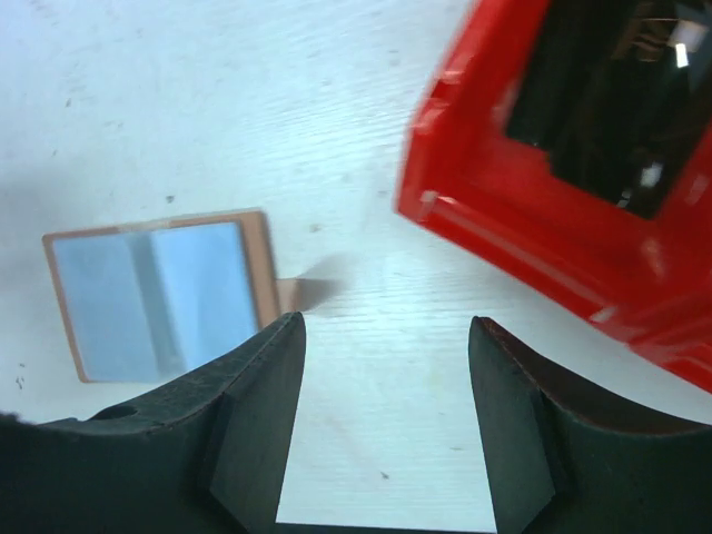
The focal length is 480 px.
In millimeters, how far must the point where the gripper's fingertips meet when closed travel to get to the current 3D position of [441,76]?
86

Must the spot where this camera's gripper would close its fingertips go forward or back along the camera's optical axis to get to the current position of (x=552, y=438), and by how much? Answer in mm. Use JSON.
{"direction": "back", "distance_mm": 78}

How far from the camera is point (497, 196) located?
0.760 ft

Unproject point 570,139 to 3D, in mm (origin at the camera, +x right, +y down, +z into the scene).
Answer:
(98, -58, 213)

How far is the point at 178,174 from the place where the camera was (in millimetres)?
293

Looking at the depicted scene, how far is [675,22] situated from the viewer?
0.626 ft

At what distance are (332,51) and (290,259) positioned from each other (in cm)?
11.4

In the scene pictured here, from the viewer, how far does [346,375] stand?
0.287m

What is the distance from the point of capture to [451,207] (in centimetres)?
20.1

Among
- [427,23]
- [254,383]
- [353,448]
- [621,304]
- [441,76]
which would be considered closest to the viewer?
[254,383]

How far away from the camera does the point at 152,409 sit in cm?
7.6

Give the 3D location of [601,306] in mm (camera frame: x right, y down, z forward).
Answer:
(104, 17, 196)

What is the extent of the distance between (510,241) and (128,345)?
0.811 ft

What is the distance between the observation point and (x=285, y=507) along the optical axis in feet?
1.063

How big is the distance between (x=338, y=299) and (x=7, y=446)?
0.238 meters

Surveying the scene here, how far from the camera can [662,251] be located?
201 mm

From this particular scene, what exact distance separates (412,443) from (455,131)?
0.609 ft

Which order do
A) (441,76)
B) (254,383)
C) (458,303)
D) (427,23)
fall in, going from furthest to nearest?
(458,303) → (427,23) → (441,76) → (254,383)

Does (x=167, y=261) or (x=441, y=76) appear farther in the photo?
(x=167, y=261)

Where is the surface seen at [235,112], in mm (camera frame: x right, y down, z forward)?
(-66, -85, 273)

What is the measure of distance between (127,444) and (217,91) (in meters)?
0.256

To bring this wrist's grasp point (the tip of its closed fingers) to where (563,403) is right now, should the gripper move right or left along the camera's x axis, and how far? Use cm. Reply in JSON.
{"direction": "right", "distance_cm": 2.5}

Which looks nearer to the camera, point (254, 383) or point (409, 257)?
point (254, 383)

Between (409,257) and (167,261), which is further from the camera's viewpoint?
(167,261)

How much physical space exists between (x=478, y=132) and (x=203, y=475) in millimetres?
200

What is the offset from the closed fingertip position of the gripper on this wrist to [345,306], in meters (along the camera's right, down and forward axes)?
(-0.015, 0.005, 0.129)

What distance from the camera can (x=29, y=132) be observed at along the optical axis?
32.0 cm
